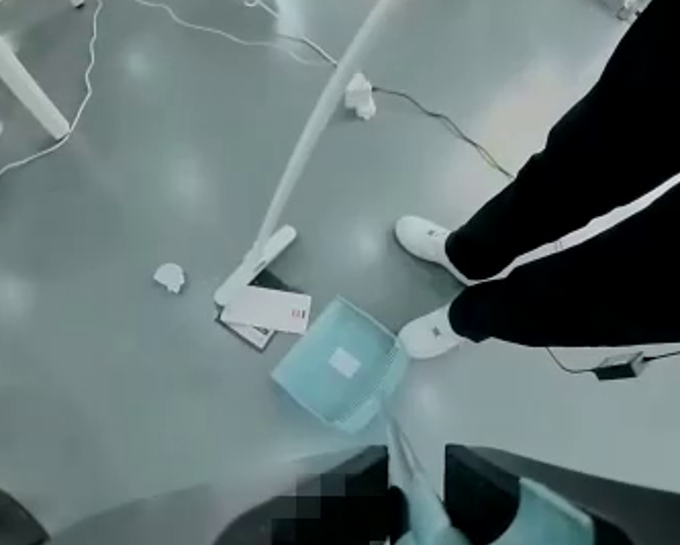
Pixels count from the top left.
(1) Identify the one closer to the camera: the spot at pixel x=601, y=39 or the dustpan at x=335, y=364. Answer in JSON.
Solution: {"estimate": "dustpan at x=335, y=364"}
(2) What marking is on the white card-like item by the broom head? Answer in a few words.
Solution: A small red mark
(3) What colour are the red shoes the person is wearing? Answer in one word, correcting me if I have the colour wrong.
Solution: White
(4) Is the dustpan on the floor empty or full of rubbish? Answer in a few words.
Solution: Nearly empty, with one small pale piece
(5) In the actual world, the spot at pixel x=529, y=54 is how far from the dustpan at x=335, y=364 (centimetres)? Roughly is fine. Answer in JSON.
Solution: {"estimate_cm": 155}
